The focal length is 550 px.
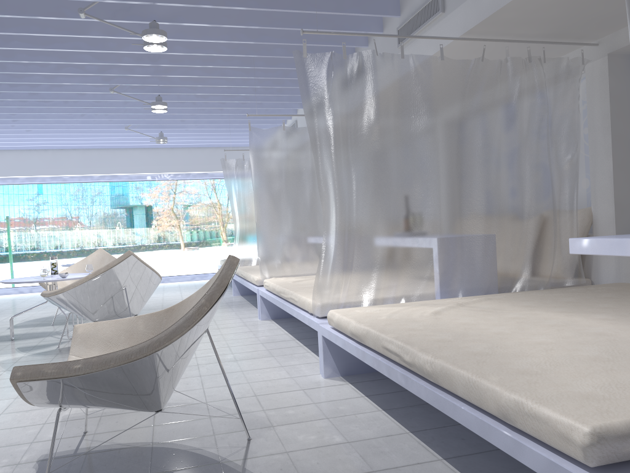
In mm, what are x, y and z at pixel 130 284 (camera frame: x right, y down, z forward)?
(-1446, 378, 4266)

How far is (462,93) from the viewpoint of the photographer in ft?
11.2

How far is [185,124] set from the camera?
7.89 m

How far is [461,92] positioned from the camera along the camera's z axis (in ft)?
11.2

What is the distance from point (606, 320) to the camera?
2224mm

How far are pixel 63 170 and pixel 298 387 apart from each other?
8.00m

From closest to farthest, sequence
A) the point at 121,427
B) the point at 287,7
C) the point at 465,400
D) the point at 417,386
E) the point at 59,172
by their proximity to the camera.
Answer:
the point at 465,400 < the point at 417,386 < the point at 121,427 < the point at 287,7 < the point at 59,172

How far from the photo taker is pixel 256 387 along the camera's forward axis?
2.97 m

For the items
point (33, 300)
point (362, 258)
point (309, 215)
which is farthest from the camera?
point (33, 300)

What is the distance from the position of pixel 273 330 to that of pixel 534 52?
294 cm

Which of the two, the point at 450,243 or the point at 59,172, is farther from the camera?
the point at 59,172

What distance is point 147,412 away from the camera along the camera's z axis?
264 cm

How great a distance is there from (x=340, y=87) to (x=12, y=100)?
15.1 ft

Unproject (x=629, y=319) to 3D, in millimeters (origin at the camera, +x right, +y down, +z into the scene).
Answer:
(1281, 339, 2221)

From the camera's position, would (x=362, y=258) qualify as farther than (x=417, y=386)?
Yes

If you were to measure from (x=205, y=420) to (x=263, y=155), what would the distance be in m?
3.21

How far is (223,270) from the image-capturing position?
2132mm

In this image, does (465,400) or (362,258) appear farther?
(362,258)

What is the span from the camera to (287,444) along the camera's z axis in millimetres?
2155

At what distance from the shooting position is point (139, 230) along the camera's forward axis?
1145cm

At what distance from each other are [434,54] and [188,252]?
29.0 ft

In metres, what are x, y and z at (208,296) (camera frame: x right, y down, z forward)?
(-0.39, 0.22, 1.99)

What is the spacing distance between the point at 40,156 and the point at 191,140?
8.54ft
